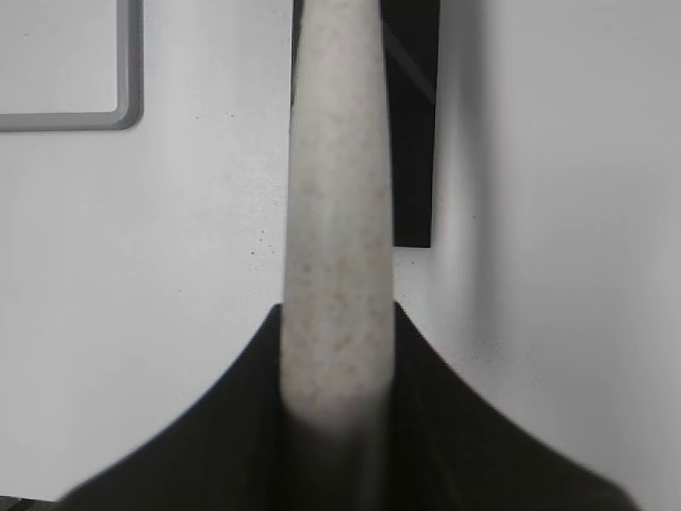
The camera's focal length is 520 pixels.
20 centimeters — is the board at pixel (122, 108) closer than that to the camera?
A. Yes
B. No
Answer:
B. No
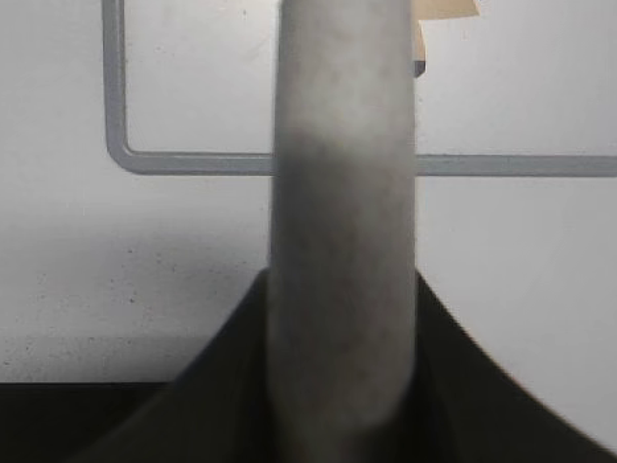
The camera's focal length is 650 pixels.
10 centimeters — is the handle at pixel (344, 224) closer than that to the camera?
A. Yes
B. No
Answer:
A. Yes
